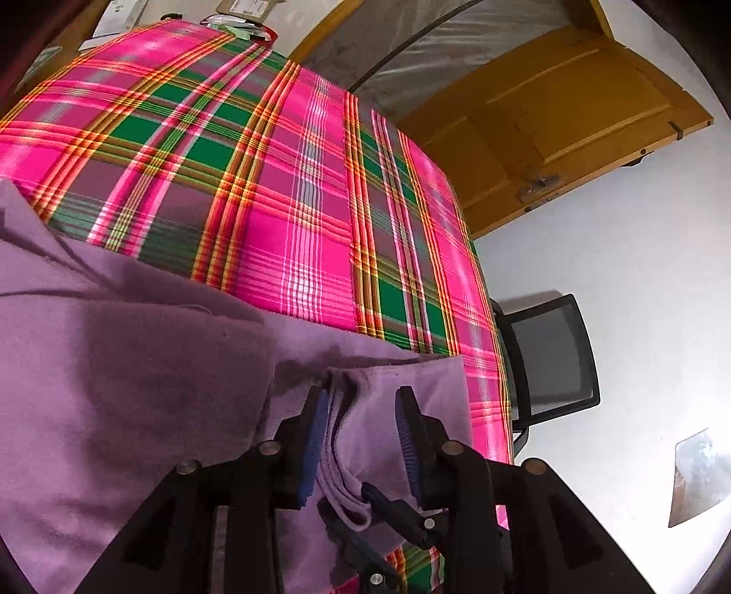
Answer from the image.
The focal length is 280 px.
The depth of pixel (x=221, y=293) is 13.3 centimetres.
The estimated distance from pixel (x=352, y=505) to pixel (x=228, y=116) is 33.9 centimetres.
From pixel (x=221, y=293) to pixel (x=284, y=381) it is 5.8 centimetres.
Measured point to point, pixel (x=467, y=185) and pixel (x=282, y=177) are 102.3 centimetres apart.
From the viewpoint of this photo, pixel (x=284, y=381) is 14.7 centimetres away.
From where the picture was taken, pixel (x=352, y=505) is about 14.0 centimetres away.
